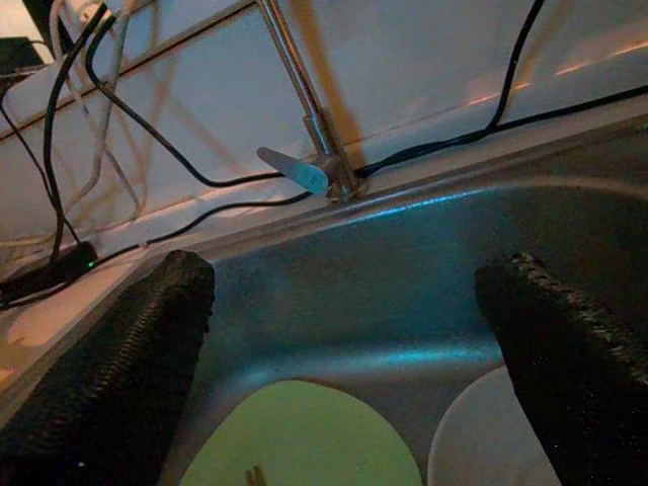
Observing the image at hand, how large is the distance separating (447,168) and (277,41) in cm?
18.8

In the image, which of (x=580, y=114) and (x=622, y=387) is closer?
(x=622, y=387)

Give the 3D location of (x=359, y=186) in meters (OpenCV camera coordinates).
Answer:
(0.033, -0.049, 0.411)

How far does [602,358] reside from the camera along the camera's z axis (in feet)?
0.202

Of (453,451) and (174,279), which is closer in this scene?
(174,279)

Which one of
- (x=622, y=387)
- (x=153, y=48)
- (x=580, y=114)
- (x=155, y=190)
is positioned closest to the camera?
(x=622, y=387)

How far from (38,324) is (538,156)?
0.537 meters

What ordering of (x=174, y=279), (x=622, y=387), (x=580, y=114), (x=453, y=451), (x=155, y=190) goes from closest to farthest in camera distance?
(x=622, y=387) → (x=174, y=279) → (x=453, y=451) → (x=580, y=114) → (x=155, y=190)

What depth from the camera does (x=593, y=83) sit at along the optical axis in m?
0.356

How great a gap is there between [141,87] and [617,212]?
45.3cm

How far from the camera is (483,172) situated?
338 mm

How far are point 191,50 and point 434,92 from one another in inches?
9.71

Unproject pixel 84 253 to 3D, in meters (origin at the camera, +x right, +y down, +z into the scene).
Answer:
(-0.344, 0.026, 0.570)

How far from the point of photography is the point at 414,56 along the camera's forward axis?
0.378 m

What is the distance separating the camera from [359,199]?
38.9cm

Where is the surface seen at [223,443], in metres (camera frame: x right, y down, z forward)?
(-0.105, 0.210, 0.406)

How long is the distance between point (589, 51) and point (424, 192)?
19.0cm

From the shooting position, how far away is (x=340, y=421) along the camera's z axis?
0.385 metres

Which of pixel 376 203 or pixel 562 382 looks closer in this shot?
pixel 562 382

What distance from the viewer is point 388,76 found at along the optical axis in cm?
39.3

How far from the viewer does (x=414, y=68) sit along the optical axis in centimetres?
38.5

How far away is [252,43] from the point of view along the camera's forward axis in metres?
0.390

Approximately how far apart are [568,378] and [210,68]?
0.427 metres
